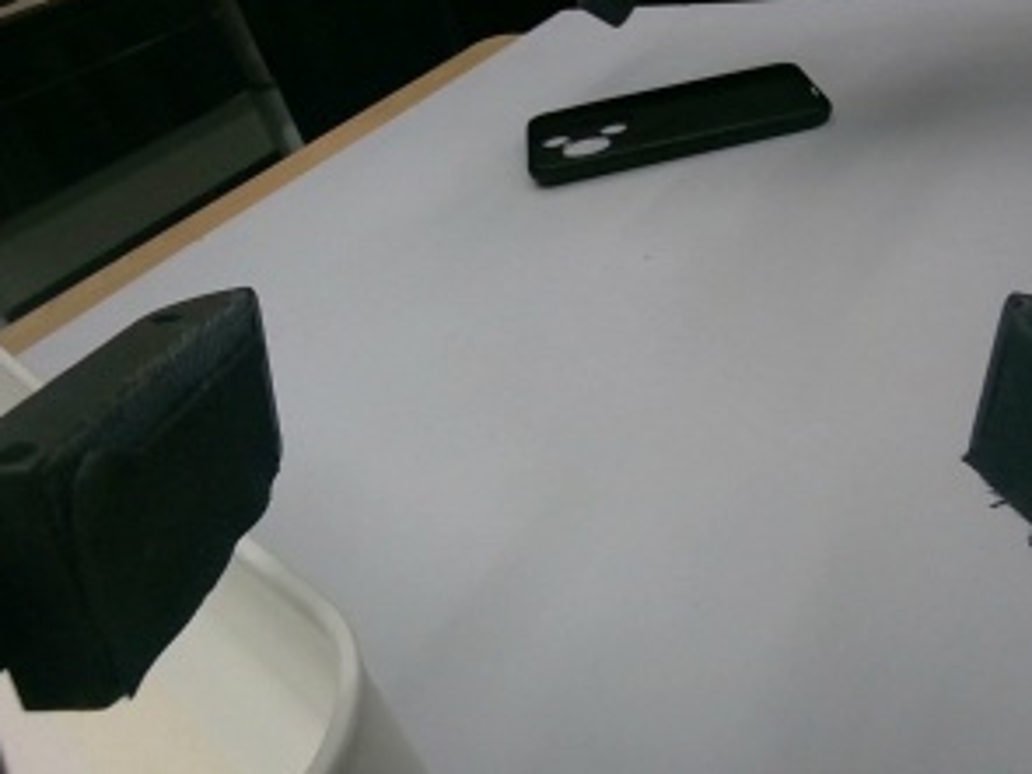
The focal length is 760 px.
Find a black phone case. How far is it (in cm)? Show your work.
Pixel: (701, 117)
Edge pixels: (529, 153), (816, 89)
Span in pixels = √((816 - 529)² + (153 - 89)²) = 294 px
Physical span ≈ 16.8 cm
Depth = focal length × physical span / span in pixels = 760 × 16.8 / 294 = 43.4 cm
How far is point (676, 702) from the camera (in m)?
0.18
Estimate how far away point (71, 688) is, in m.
0.07
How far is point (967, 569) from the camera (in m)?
0.19
